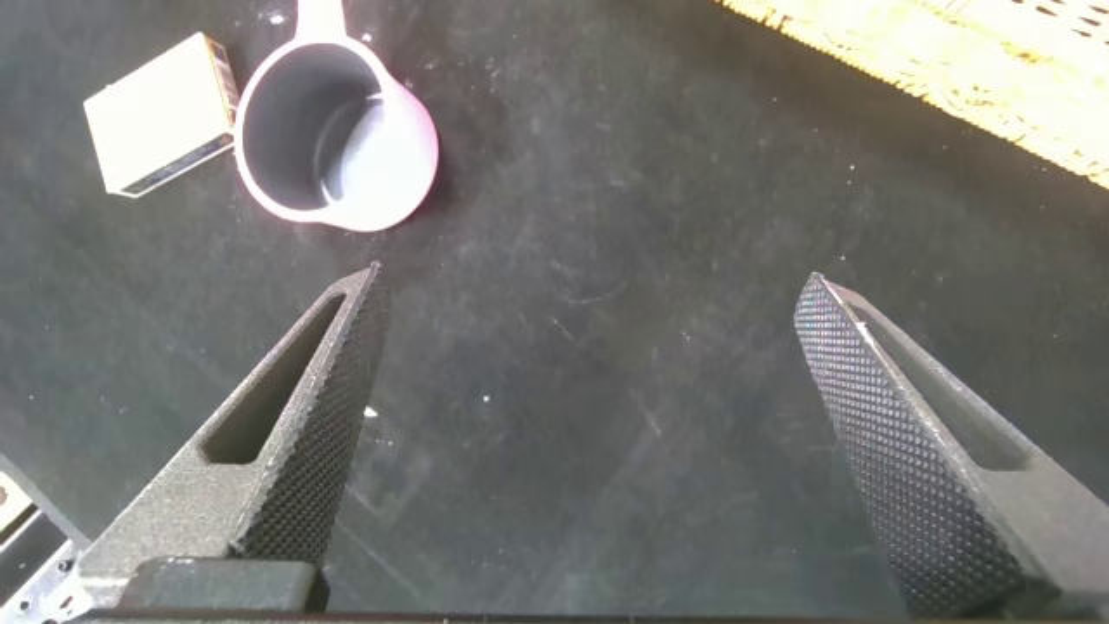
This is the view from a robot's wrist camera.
Please work out how wide the cream box at [160, 113] is. ~6.6 cm
How far from the camera would you say the pink pot at [338, 139] is? ~31.9 cm
Let me know the depth of the cream box at [160, 113]. ~33.2 cm
